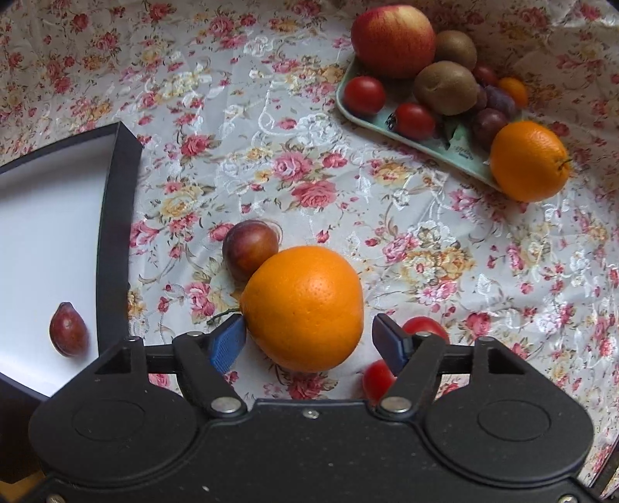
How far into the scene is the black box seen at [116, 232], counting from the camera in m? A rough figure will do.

0.17 meters.

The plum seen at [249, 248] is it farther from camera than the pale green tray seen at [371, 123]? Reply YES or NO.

NO.

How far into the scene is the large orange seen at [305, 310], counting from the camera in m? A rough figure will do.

0.13 meters.

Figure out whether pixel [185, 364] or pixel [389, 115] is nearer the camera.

Pixel [185, 364].

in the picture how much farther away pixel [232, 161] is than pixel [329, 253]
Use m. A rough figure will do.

0.06 meters.

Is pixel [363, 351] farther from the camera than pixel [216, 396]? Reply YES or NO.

YES.

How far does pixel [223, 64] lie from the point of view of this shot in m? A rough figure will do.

0.23 meters.

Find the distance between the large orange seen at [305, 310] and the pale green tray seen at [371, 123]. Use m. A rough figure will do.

0.16 meters.

